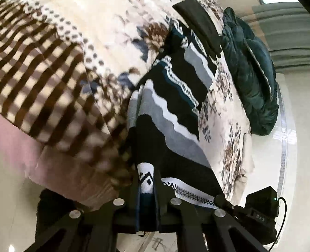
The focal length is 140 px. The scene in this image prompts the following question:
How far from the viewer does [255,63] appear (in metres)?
0.630

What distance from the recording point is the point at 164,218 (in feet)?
0.214

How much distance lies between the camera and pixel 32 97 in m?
0.141

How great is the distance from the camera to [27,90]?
135 millimetres

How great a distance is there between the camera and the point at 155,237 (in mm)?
817

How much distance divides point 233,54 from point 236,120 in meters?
0.393

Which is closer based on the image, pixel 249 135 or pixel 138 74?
pixel 138 74

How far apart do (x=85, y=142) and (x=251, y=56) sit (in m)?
0.917

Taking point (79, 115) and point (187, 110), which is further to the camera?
point (187, 110)

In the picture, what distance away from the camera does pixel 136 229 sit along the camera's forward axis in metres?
0.059

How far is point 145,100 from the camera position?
0.780ft

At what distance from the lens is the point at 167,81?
0.303 m

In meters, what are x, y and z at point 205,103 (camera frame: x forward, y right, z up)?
(0.471, 0.176, 0.079)

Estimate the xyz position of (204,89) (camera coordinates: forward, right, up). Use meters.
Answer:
(0.392, 0.147, 0.107)

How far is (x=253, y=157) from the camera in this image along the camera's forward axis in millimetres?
936

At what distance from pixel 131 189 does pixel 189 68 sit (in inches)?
13.50

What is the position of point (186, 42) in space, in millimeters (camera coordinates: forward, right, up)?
(329, 88, 225)

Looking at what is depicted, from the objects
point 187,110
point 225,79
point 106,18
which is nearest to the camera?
point 106,18

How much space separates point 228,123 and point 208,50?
0.343 m

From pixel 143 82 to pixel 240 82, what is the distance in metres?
0.671

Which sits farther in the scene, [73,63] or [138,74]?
[138,74]

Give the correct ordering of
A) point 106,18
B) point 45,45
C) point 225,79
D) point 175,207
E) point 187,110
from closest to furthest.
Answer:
point 175,207 → point 45,45 → point 106,18 → point 187,110 → point 225,79

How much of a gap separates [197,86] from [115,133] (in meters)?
0.258
